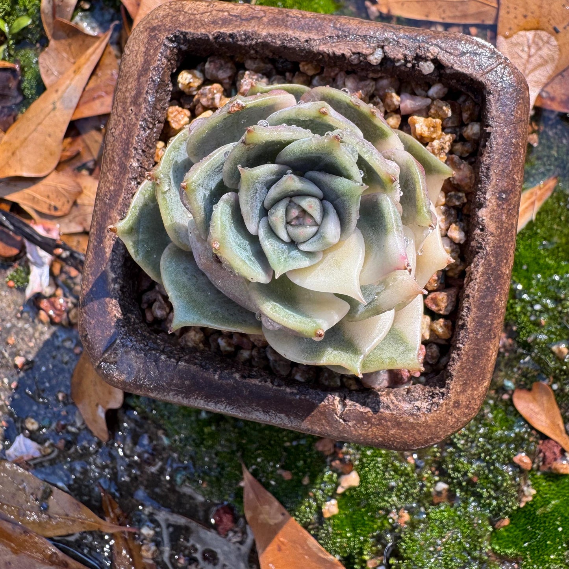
Does the dried brown leaf at [94, 397] or the succulent rosette sit farther from the camera? Answer: The dried brown leaf
How far are the brown gravel stone at [425, 128] and the outer succulent leaf at [333, 343] from each other? Answer: 0.068 m
Distance from the succulent rosette at [296, 228] to the dried brown leaf at [94, 397]? Answer: 0.122 m
How far is the brown gravel stone at [425, 128] from where the picture was taken? Answer: 0.230 m
Checking: how far is the outer succulent leaf at [333, 343] from my camera right now? Answer: 0.199 m
